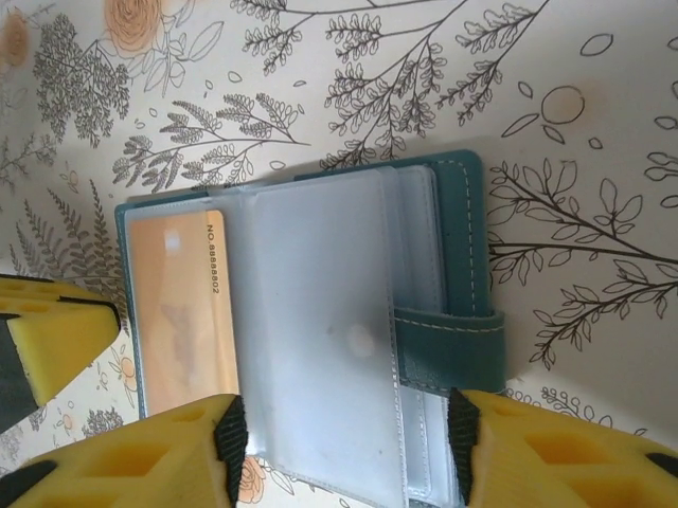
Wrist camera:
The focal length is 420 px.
After spinning the image a half circle, would the tan card near [180, 267] lie left or right of centre? -> right
Would tapping the tan card near [180, 267] from the left move it closer to the middle of the image? -> yes
